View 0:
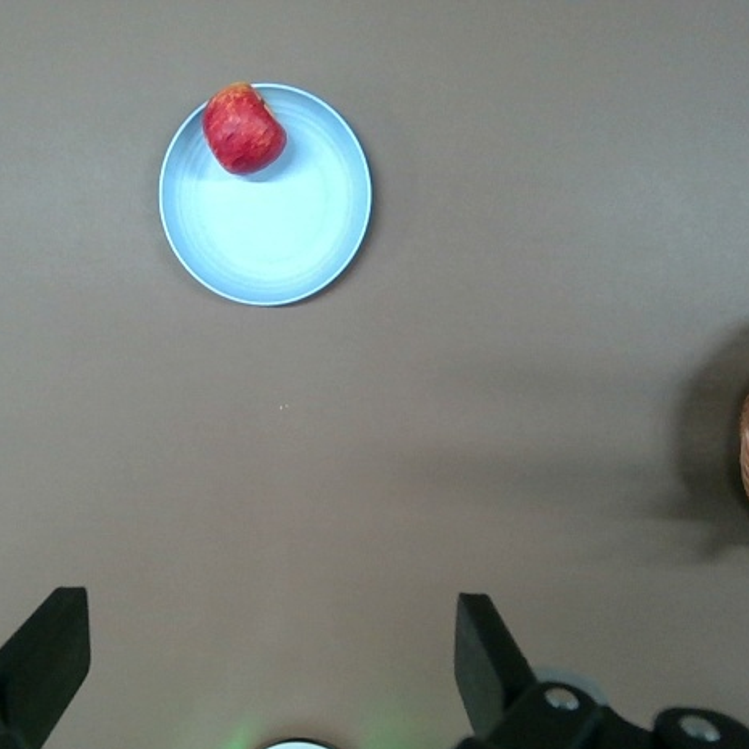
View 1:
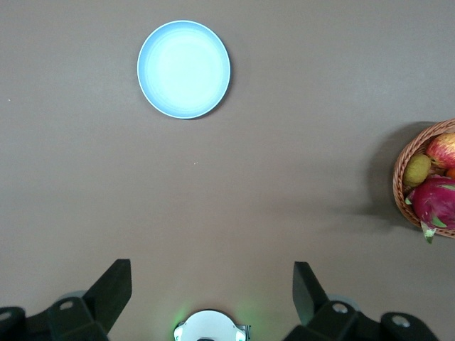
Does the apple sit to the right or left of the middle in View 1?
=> right
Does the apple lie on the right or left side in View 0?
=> left
